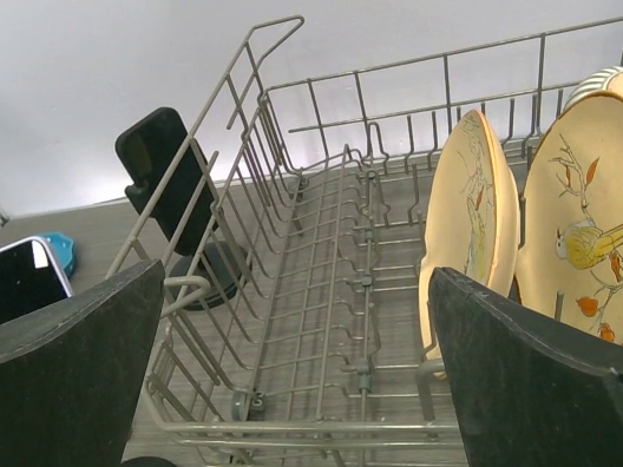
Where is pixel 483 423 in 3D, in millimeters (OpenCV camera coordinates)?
(40, 44, 107)

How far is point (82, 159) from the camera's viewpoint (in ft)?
2.709

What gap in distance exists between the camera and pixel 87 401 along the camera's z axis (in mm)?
100

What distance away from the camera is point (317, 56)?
65.4cm

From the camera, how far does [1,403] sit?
0.072 metres

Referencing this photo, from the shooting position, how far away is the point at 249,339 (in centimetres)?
50.1

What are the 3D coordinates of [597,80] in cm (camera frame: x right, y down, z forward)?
(29.0, -15.5, 46.7)

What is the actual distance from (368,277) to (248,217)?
270 millimetres

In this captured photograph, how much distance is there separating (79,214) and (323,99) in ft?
1.589

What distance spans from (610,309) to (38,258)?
1.543ft

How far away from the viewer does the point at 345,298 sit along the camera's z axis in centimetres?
51.1

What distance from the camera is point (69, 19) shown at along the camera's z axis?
2.162 ft

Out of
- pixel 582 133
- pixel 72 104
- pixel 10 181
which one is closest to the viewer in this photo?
pixel 582 133

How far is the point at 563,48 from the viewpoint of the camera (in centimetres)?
61.0

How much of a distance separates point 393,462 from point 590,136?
294mm

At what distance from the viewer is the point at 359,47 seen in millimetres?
640

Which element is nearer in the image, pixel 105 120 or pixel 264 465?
pixel 264 465

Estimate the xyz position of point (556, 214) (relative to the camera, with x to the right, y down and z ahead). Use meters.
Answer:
(0.209, -0.017, 0.396)

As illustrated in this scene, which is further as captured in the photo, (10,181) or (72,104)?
(10,181)

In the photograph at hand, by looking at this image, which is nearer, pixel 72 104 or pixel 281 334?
pixel 281 334

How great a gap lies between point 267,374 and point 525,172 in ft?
1.347

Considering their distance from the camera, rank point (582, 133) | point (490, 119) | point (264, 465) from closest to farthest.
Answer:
point (582, 133) → point (264, 465) → point (490, 119)

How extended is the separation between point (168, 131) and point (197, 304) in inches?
8.35
